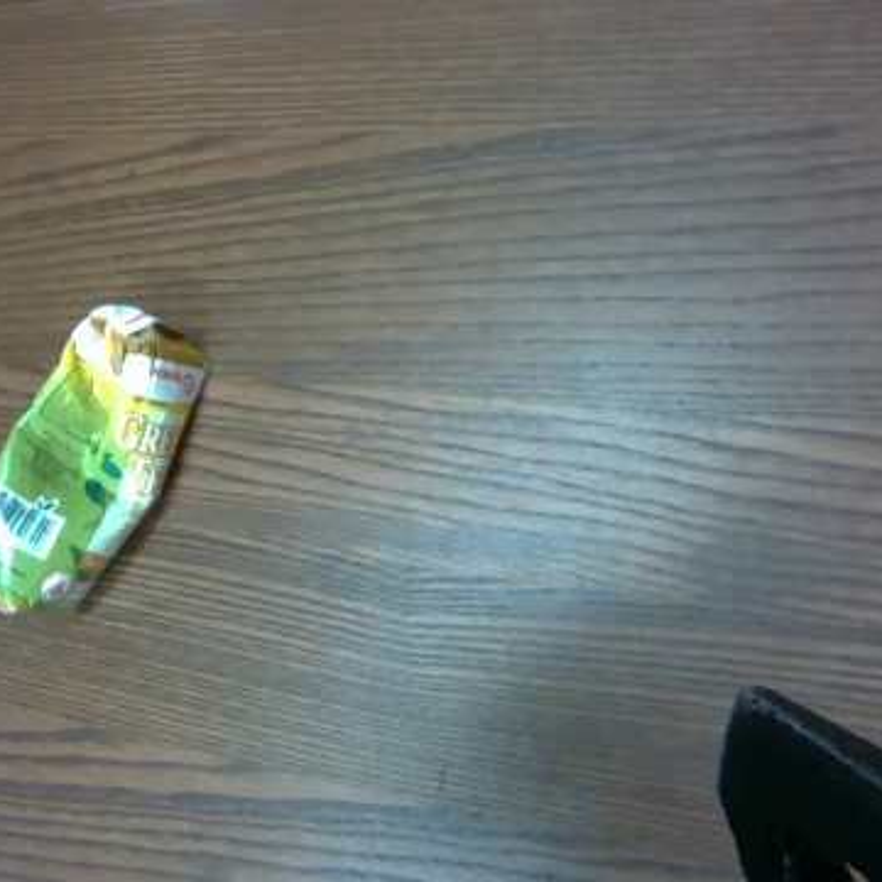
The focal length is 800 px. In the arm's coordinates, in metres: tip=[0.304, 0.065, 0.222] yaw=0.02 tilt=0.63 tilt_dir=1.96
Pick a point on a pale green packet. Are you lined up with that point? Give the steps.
Pale green packet: at (77, 478)
Going straight down, the gripper lands at: (482, 612)
Gap right in the picture ≈ -0.163 m
Gap up in the picture ≈ 0.053 m
Picture right, in the arm's axes = (cos(yaw), sin(yaw)) = (cos(0.02), sin(0.02)) = (1.000, 0.020)
Picture up, in the arm's axes = (-sin(yaw), cos(yaw)) = (-0.020, 1.000)
Move = gap right × picture right + gap up × picture up = -0.163 × (1.000, 0.020) + 0.053 × (-0.020, 1.000) = (-0.164, 0.050) m
Goal = tip + move = (0.304, 0.065) + (-0.164, 0.050) = (0.140, 0.115) m
Length of the move = √((-0.164)² + 0.050²) = 0.171 m
Lined up (within 0.02 m)? 0.171 ≥ 0.02, so no
